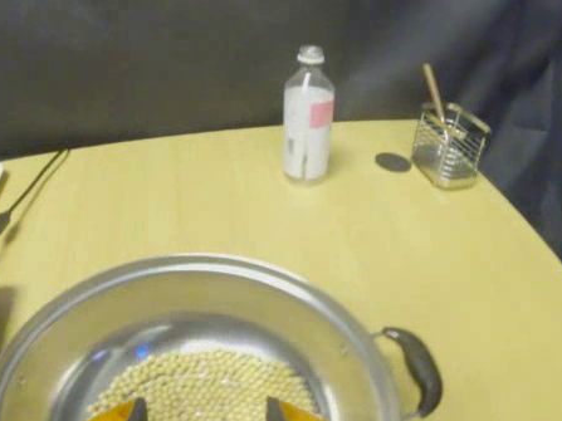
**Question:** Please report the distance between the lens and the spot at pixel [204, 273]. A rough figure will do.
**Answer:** Around 29cm.

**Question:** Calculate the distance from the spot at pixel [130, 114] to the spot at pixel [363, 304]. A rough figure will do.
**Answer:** Around 46cm.

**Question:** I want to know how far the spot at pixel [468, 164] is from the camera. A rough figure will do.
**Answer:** Around 51cm.

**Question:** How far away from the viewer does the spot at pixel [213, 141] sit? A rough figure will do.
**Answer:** Around 61cm.

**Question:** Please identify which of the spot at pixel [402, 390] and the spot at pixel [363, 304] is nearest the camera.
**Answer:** The spot at pixel [402, 390].

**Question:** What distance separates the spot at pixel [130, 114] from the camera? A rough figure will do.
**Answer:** Around 58cm.

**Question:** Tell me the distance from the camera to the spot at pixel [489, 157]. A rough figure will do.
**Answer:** Around 80cm.

